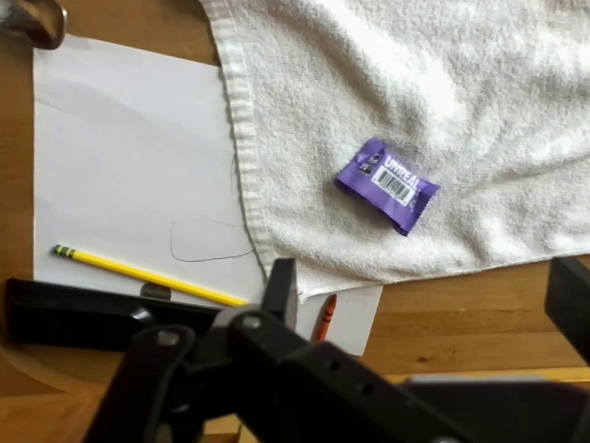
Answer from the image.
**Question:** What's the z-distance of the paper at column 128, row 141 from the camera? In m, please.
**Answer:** 0.34 meters

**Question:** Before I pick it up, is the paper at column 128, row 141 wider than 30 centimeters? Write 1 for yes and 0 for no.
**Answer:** 0

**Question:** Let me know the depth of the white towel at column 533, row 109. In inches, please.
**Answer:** 14 inches

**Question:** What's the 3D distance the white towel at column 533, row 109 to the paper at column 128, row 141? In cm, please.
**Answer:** 30 centimeters

